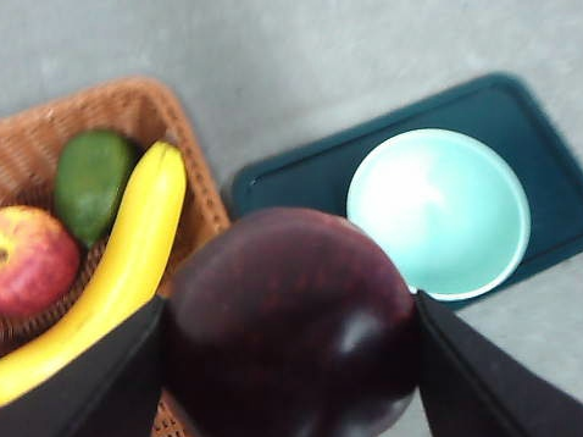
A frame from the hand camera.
For alignment with the yellow banana, would you move the gripper left or right?
left
What lateral offset separates the dark tray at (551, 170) from the gripper's fingertips?
right 21.0 cm
Which way should the end effector shift to line up with the green avocado, left or right?
left
Should the end effector go left or right so it's aligned with the red apple?
left
In this image, is the dark maroon plum less than 1 cm from the tips of the fingers?
no
How much approach distance remains between the fingertips and the green avocado?
24.5 cm
